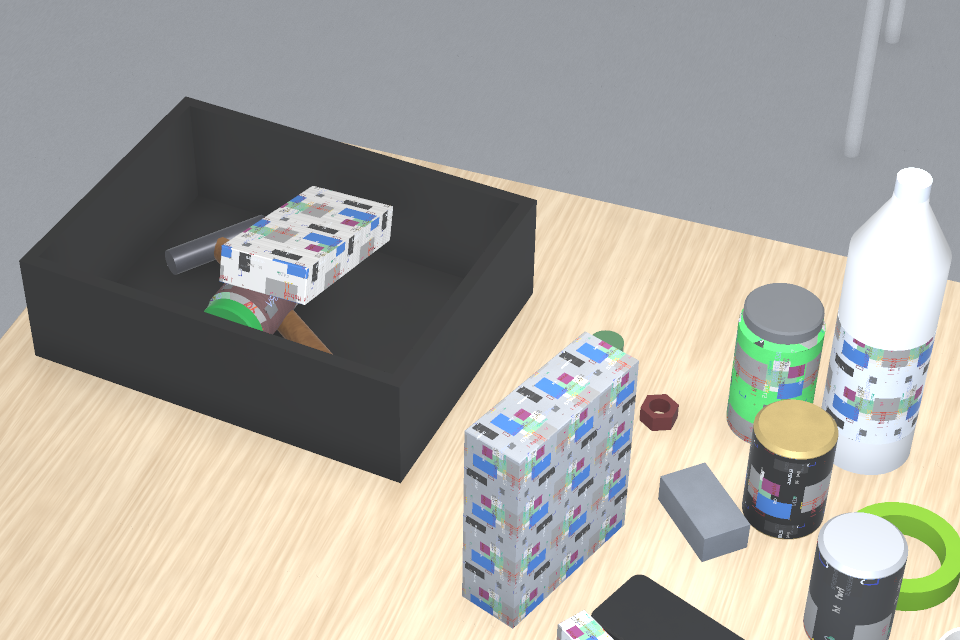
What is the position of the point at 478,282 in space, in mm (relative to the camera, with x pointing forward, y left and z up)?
(1915, 1, 35)

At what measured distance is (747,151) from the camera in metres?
3.554

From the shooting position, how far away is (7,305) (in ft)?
10.554

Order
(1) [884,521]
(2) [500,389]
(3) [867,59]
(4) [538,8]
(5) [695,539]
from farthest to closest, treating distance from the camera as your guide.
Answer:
(4) [538,8] → (3) [867,59] → (2) [500,389] → (5) [695,539] → (1) [884,521]

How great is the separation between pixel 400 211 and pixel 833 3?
205.3 centimetres

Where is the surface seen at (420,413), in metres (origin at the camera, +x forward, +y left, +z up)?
(1.872, 0.054, -0.086)

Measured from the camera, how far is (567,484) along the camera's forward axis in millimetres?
1707

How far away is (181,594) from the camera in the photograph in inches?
69.81

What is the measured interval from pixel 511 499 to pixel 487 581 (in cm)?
11.7

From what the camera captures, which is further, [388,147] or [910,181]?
[388,147]

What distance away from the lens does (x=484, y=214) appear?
202.9 cm

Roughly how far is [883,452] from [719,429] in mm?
157

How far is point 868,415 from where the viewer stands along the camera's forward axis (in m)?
1.847

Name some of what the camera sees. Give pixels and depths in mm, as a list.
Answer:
- can (789, 469): 1770 mm
- block (703, 512): 1814 mm

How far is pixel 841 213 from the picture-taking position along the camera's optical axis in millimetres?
3426

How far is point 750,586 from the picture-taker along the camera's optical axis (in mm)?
1790

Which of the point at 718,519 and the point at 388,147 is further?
the point at 388,147

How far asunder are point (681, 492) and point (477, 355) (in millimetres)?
262
